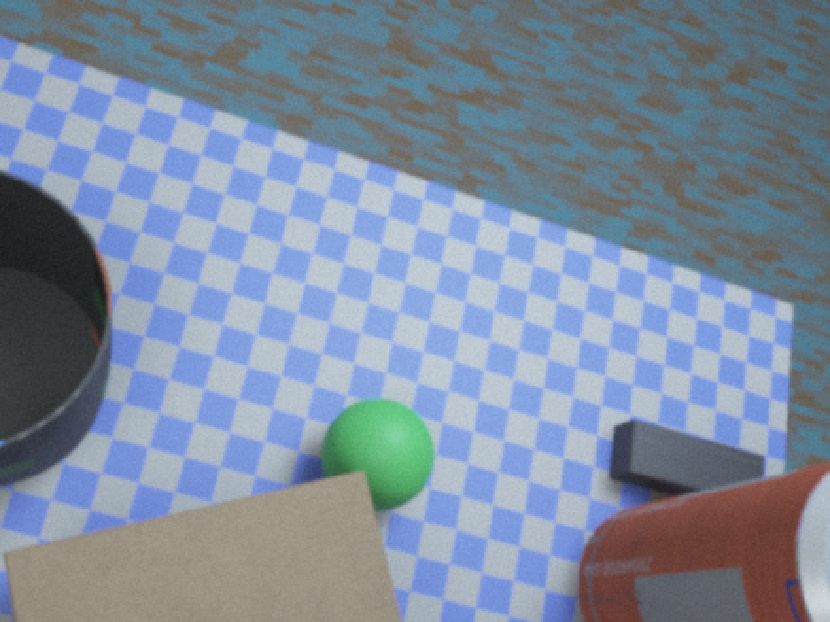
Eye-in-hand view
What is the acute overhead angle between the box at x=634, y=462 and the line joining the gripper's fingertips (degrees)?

12°

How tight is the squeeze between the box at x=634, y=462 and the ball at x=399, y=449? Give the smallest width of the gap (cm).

8.2 cm

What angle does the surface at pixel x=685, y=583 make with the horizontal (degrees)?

90°

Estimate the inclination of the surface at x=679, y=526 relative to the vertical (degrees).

0°

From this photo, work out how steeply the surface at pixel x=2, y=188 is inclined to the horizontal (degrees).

90°

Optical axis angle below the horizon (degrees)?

62°

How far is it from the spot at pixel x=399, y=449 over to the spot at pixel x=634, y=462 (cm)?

10.5 cm

